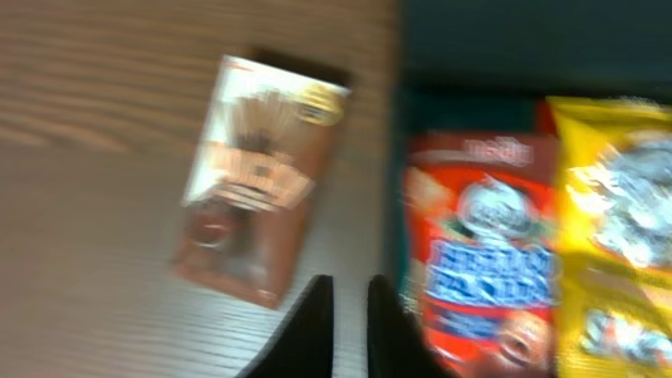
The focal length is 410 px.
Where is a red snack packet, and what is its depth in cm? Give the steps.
Location: (479, 175)
Edges: (412, 254), (554, 256)
Size in pixels = sqrt((554 - 412)^2 + (256 - 254)^2) = 142 px
True size: about 6.5 cm
Depth = focal length * true size / size in pixels = 410 * 6.5 / 142 = 18.8 cm
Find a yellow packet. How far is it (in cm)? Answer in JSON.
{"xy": [650, 310], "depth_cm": 21.1}
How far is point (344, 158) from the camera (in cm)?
28.0
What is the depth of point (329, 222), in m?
0.28
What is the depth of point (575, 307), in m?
0.21
